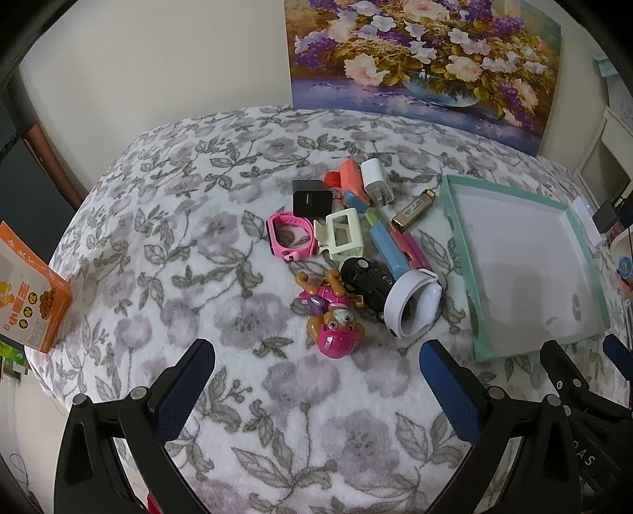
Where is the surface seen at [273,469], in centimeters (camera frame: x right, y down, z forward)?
(-3.6, 17.3, 15.8)

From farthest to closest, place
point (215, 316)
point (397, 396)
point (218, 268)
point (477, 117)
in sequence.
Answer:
point (477, 117) → point (218, 268) → point (215, 316) → point (397, 396)

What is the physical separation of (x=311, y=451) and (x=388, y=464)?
0.07m

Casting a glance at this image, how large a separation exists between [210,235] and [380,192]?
0.21 m

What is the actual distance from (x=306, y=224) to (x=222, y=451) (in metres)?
0.25

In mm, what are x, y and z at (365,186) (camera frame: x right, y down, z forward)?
(58, -98, 265)

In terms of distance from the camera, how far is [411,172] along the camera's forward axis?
1.039ft

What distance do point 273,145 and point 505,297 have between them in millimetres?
411

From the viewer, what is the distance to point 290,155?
353mm

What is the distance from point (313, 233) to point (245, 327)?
0.12 m

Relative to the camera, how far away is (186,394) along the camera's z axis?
0.08 metres

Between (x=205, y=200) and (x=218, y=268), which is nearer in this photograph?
(x=218, y=268)

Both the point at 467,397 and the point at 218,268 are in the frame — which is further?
the point at 218,268

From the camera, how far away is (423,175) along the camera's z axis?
1.030ft

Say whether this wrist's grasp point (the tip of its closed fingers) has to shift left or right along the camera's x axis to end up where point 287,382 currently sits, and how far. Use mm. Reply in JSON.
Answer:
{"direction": "left", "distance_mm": 24}

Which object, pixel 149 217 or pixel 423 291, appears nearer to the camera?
pixel 423 291

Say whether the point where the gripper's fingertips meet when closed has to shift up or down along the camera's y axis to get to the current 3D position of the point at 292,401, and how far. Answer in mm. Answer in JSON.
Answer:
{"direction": "down", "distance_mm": 79}

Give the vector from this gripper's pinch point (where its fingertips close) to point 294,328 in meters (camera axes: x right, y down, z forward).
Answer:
(-0.020, 0.019, 0.092)

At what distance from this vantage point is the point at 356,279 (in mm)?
225

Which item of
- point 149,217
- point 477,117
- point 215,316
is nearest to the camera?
point 215,316

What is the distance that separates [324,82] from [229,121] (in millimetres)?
225

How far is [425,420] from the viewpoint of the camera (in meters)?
0.17

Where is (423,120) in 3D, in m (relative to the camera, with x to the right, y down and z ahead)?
(0.228, -0.318, 0.402)

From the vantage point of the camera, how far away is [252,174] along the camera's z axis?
335 mm

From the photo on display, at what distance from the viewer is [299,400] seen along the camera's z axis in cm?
19.0

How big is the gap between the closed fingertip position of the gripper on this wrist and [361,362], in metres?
0.10

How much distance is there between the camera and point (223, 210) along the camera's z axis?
29.9 cm
